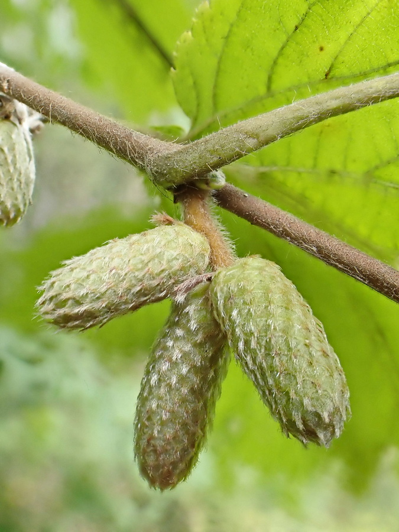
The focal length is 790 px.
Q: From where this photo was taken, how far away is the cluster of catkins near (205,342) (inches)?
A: 2.5 inches
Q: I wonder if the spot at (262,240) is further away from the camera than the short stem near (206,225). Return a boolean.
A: true
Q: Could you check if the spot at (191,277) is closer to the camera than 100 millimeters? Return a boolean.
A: true
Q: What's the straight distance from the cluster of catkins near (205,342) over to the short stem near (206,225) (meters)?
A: 0.012 meters
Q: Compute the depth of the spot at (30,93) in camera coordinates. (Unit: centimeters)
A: 7.5 centimeters
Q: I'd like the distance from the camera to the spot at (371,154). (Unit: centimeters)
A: 7.5 centimeters
